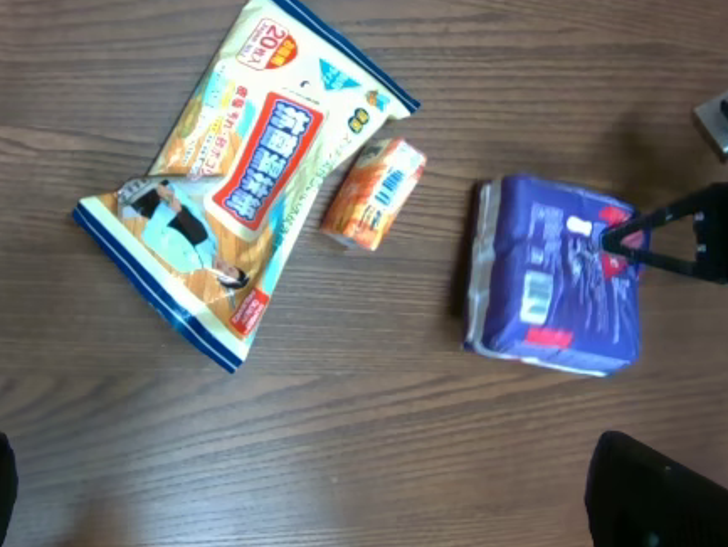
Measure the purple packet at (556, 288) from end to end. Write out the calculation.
Real size ≈ 13.1 cm
Edges: (547, 366), (570, 186)
Apparent size = √((570 - 547)² + (366 - 186)²) = 181 px
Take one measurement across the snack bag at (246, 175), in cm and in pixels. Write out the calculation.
Real size ≈ 22.1 cm
Edges: (148, 298), (351, 45)
Apparent size = √((351 - 148)² + (298 - 45)²) = 324 px
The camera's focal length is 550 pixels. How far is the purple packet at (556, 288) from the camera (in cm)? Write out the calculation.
Distance = focal length × real size / apparent size = 550 × 13.1 / 181 = 39.8 cm
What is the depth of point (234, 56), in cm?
36.0
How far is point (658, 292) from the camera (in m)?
0.476
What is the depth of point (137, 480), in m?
0.382
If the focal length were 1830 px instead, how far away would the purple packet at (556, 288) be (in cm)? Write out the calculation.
Distance = focal length × real size / apparent size = 1830 × 13.1 / 181 = 132.4 cm
